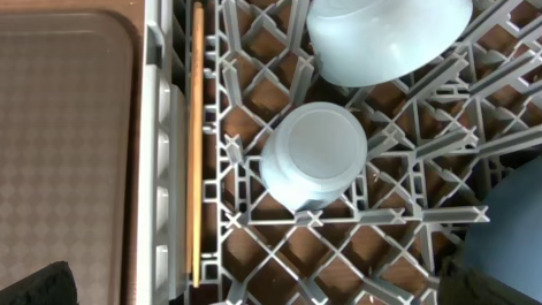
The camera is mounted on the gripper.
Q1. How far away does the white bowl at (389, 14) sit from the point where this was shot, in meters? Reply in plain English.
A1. The depth of the white bowl at (389, 14) is 0.241 m.

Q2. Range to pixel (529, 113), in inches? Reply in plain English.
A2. The camera sees pixel (529, 113) at a depth of 13.4 in.

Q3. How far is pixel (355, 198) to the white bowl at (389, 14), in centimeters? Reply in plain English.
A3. Between pixel (355, 198) and the white bowl at (389, 14), the distance is 14.7 cm.

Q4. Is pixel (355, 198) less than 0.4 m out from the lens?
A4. Yep.

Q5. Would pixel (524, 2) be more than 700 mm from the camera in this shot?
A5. Nope.

